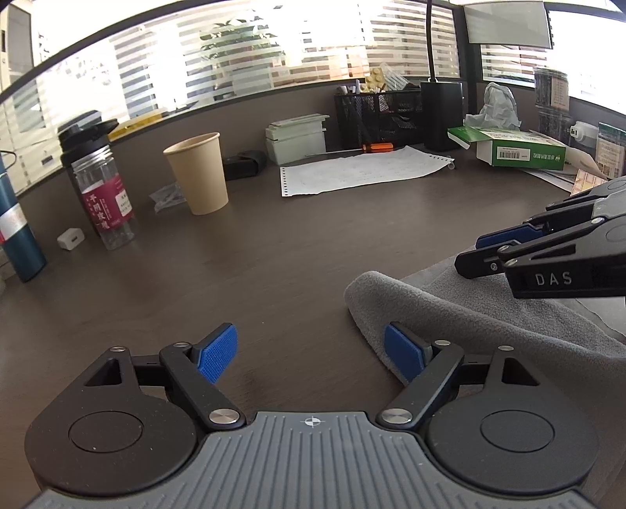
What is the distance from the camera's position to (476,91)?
1.929 feet

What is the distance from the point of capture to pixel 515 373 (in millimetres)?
75

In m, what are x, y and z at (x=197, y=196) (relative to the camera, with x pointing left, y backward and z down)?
(0.147, -0.346, -0.083)

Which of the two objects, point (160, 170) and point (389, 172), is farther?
point (160, 170)

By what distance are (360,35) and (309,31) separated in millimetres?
109

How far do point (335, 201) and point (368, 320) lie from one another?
18.9cm

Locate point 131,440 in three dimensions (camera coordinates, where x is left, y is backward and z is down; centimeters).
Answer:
(4.0, -4.6, 3.9)

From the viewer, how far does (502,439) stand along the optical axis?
4.6 cm

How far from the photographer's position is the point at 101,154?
0.920 ft

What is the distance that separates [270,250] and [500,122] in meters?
0.501

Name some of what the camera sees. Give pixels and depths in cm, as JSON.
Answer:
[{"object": "bottle", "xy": [104, 184], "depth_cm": 29.2}]

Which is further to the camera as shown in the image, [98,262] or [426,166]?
[426,166]

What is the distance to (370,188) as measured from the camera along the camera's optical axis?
342 millimetres

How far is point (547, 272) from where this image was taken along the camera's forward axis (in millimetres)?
105

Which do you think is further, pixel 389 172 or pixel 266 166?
pixel 266 166

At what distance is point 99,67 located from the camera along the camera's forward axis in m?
0.321

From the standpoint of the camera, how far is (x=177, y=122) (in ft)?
1.400

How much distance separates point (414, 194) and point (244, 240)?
0.194 metres
